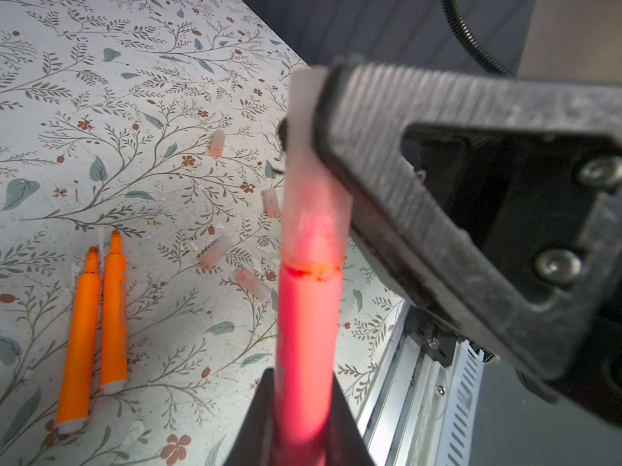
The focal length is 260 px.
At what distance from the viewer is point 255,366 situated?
23.4 cm

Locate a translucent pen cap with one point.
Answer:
[314, 218]

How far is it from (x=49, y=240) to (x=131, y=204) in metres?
0.068

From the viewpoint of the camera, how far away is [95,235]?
22.1 cm

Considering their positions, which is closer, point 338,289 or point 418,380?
point 338,289

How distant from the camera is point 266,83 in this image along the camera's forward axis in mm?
474

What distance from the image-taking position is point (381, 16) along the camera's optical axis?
1.752 feet

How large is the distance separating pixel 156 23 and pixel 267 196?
344mm

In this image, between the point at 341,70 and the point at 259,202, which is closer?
the point at 341,70

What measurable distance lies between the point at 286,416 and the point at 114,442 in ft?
0.607

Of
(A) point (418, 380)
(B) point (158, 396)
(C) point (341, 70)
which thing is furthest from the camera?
(A) point (418, 380)

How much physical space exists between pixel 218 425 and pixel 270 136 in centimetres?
34.9

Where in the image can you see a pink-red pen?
(306,330)

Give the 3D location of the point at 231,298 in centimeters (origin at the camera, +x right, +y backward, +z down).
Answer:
(-7.9, -25.2, 6.0)

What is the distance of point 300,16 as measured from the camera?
24.38 inches

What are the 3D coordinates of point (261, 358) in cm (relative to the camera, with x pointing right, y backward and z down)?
(-4.6, -23.9, 10.8)

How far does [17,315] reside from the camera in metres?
0.174

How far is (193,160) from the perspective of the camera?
0.312 metres

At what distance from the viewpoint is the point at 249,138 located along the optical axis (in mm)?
379
